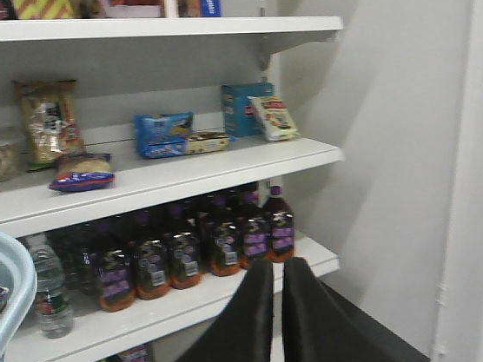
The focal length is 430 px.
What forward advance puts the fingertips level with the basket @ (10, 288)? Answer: The basket @ (10, 288): 16.1 cm.
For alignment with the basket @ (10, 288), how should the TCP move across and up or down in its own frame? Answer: The gripper should go 18.9 cm to the left and 10.8 cm down.
